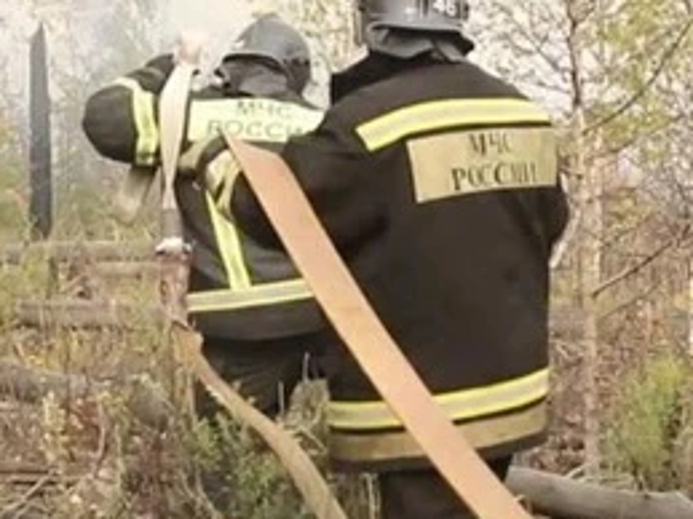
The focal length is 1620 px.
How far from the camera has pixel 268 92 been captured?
17.3ft

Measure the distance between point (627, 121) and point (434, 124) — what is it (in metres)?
3.30

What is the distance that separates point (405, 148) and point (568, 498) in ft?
4.58

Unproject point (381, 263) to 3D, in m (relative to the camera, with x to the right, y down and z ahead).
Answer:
(0.08, 0.01, 3.86)

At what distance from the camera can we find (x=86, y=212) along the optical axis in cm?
1547

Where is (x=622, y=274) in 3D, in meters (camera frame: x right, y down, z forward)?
(1.16, 0.06, 6.81)

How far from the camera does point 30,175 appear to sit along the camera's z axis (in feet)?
55.6

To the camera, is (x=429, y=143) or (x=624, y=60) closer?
(x=429, y=143)

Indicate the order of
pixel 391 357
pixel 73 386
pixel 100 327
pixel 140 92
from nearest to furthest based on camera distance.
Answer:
pixel 391 357
pixel 140 92
pixel 73 386
pixel 100 327

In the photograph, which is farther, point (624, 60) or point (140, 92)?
point (624, 60)

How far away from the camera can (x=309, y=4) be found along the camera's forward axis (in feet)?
26.3

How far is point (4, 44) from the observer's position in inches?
867

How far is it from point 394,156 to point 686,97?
3.71 m

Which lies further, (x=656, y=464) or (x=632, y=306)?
(x=632, y=306)

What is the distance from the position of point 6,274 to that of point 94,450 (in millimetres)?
5259

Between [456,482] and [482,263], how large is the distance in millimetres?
732

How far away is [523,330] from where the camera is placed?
13.0ft

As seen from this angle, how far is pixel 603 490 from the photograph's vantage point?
179 inches

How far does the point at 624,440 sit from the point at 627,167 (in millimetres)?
2168

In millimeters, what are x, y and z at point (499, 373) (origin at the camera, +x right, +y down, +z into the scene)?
(369, 275, 3917)

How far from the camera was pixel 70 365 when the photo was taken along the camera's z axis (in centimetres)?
730

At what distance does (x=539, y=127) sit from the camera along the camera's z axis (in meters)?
4.01

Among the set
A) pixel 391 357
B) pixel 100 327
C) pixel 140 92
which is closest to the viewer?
pixel 391 357
